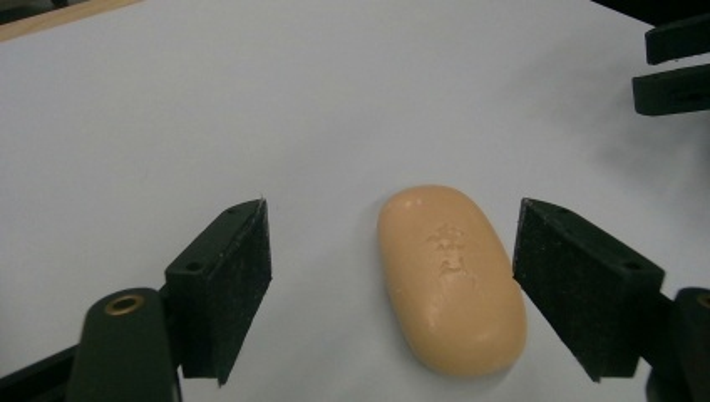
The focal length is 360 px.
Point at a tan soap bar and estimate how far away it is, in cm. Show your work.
Pixel: (452, 287)
Opposite edges: (414, 188), (485, 372)
Apparent span = sqrt((485 - 414)**2 + (372 - 188)**2) = 197 px
Real span ~ 8.8 cm
Distance from the camera = focal length * real span / apparent span = 360 * 8.8 / 197 = 16.1 cm
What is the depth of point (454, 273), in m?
0.155
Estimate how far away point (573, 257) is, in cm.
7.7
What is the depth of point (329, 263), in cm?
18.3
